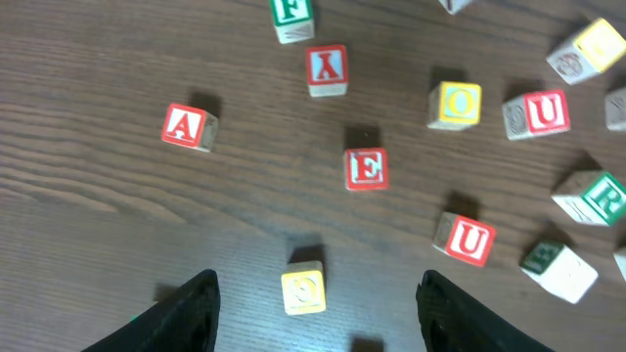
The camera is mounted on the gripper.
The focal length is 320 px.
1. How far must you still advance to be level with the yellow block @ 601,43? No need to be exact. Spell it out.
Eighteen centimetres.
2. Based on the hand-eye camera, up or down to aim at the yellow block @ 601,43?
Up.
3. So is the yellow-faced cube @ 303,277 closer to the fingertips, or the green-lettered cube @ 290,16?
The yellow-faced cube.
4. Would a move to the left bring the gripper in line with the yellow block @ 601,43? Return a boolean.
False
